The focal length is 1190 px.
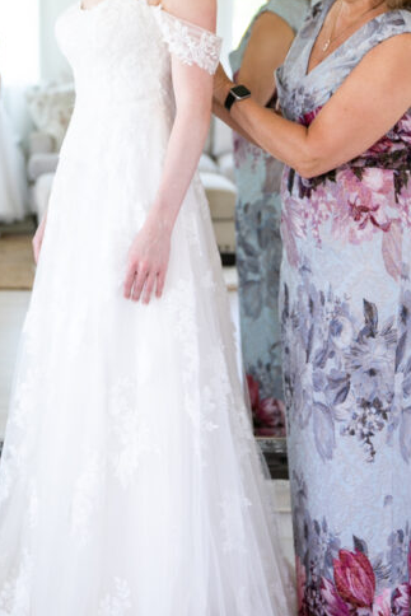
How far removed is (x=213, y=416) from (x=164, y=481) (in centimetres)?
15

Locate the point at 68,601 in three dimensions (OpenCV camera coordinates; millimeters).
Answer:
(-252, 535, 2243)

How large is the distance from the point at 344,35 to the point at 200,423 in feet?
2.65

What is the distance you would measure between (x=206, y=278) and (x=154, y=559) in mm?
530

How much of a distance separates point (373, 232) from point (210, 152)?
655 mm

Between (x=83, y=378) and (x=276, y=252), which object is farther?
(x=276, y=252)

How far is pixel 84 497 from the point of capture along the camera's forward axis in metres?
2.23

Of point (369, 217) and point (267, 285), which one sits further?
point (267, 285)

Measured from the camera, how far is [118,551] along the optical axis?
2.24m

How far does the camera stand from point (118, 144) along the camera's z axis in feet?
7.36

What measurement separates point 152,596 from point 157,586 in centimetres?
2

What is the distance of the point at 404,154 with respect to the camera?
2315 mm

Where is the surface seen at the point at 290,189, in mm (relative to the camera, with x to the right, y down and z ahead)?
(173, -242, 2404)

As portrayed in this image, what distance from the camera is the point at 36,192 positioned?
283cm

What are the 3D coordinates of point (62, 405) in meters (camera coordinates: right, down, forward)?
(-0.27, 0.18, 2.27)

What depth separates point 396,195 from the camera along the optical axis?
2311mm

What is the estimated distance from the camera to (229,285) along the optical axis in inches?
112

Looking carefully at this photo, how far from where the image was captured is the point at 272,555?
2.41 meters

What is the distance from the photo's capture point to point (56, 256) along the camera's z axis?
7.56ft

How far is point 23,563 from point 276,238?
1.00 m
